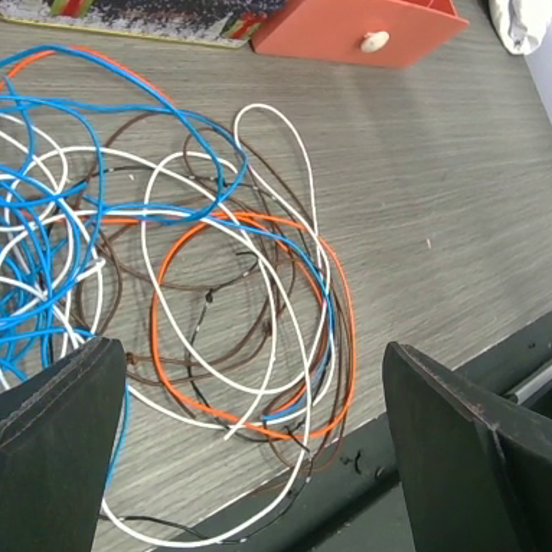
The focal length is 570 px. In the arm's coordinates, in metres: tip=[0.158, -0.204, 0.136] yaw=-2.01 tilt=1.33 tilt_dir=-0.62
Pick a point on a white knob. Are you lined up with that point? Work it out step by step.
White knob: pixel (374, 41)
Spot straight below the gripper: (77, 420)
Error right in the image ≈ 0.164 m
Error up in the image ≈ 0.280 m
Image right, in the arm's axes = (cos(yaw), sin(yaw)) = (cos(-2.01), sin(-2.01)) = (-0.425, -0.905)
Image up, in the arm's axes = (-sin(yaw), cos(yaw)) = (0.905, -0.425)
Move = error right × image right + error up × image up = 0.164 × (-0.425, -0.905) + 0.280 × (0.905, -0.425) = (0.184, -0.267) m
New position = tip + move = (0.158, -0.204) + (0.184, -0.267) = (0.342, -0.471) m
Length of the move = √(0.184² + (-0.267)²) = 0.324 m
Lined up (within 0.02 m)? 0.324 ≥ 0.02, so no
